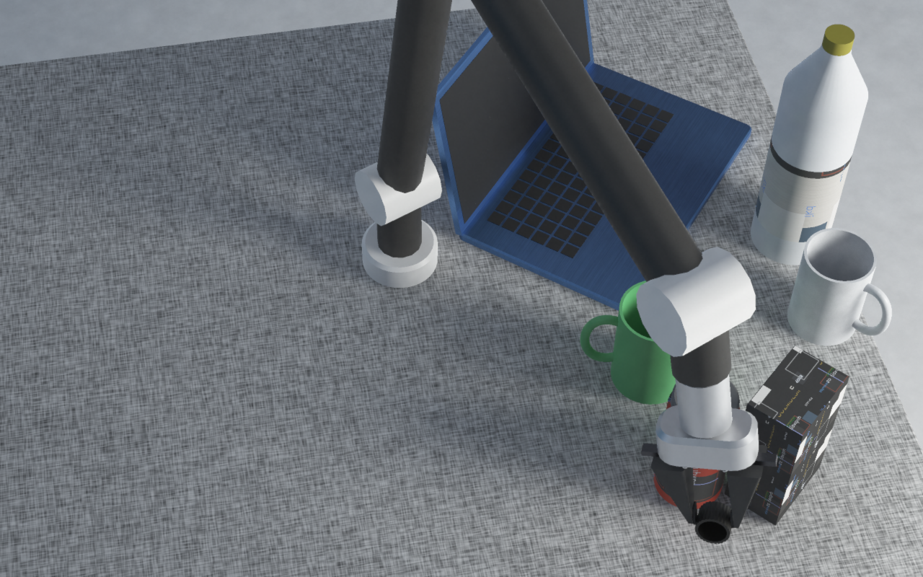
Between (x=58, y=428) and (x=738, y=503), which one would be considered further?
(x=58, y=428)

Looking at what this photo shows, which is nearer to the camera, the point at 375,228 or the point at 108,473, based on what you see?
the point at 108,473

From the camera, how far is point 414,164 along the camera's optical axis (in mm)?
1723

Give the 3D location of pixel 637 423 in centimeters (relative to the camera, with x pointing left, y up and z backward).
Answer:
(-18.5, -14.2, -175.9)

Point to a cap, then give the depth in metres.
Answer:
(714, 522), 1.502 metres

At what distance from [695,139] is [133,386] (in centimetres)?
72.3

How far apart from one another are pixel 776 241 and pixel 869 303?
40.11 inches

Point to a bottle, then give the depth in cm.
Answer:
[810, 148], 175.2 cm

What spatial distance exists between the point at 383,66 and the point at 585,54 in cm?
25.1

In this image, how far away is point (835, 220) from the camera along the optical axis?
9.674 feet

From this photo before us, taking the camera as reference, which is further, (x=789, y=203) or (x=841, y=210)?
(x=841, y=210)

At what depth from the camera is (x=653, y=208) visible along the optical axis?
1.33 metres

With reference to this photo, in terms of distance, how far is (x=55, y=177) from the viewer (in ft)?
6.46

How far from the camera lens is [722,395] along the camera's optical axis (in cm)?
137.7

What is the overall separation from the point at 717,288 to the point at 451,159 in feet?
1.90

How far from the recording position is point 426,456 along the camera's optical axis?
1.73 meters

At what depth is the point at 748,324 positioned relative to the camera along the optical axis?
1843 mm

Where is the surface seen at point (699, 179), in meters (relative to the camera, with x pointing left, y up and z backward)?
(-0.278, 0.127, -1.961)

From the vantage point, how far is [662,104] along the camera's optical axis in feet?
6.69
